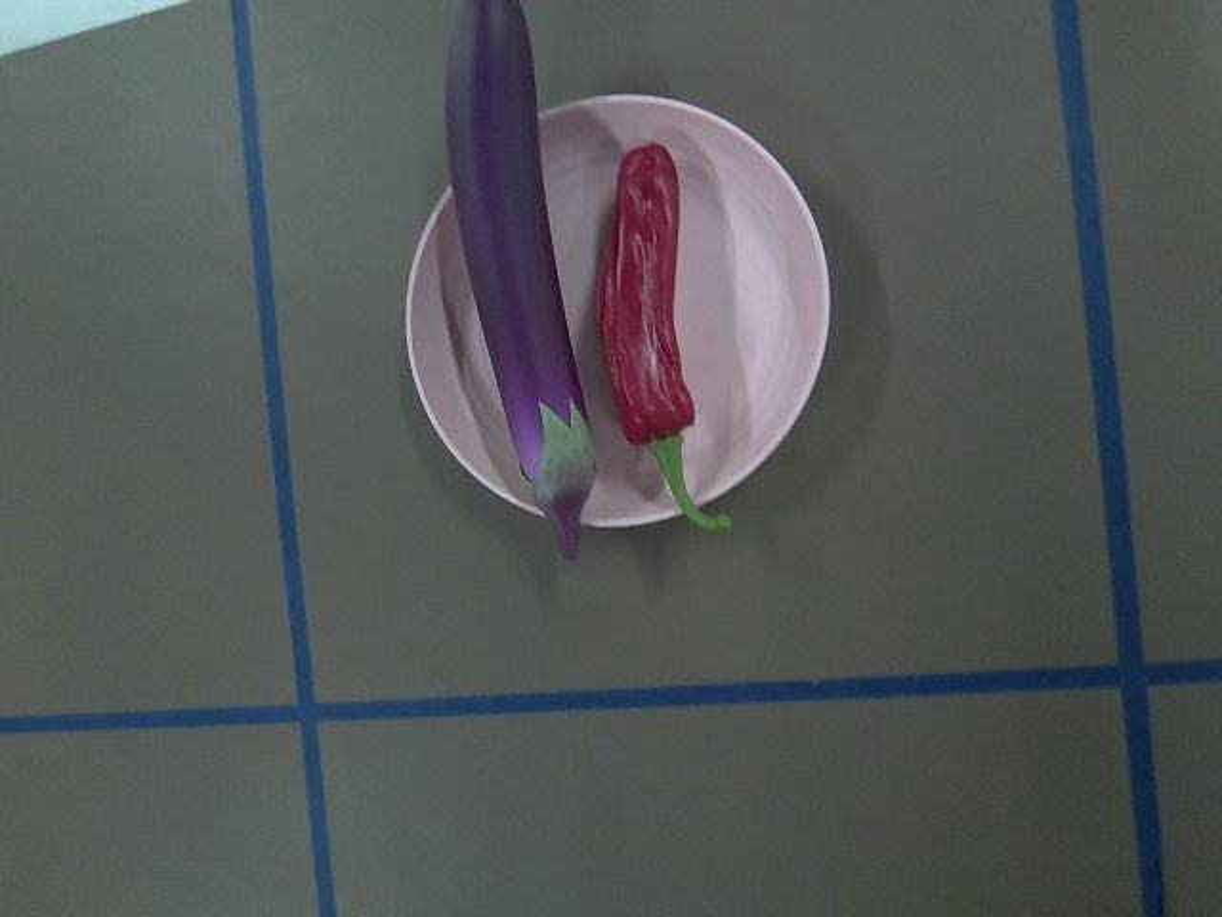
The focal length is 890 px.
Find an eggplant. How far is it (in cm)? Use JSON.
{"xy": [489, 75], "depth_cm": 37.2}
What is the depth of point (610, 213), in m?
0.43
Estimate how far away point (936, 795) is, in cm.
40.2
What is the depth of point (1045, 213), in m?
0.39
